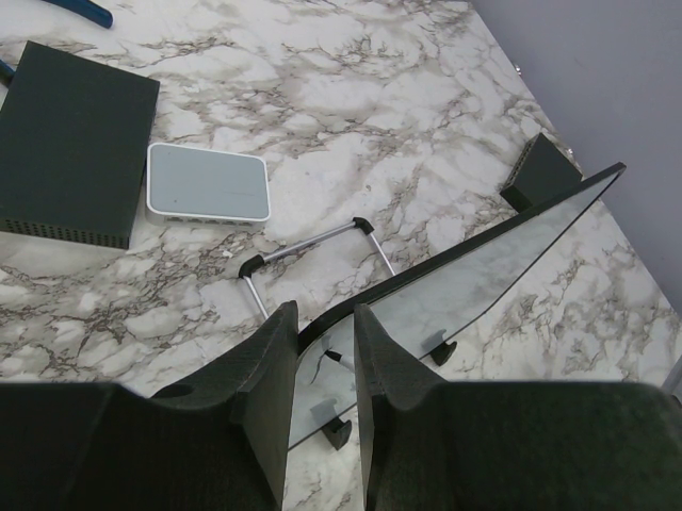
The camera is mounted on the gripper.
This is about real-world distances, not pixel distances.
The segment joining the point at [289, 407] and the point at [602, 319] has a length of 60.0 centimetres.
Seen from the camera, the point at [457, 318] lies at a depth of 35.0 centimetres.
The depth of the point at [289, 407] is 12.2 centimetres.
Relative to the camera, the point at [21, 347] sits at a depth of 27.6 centimetres.
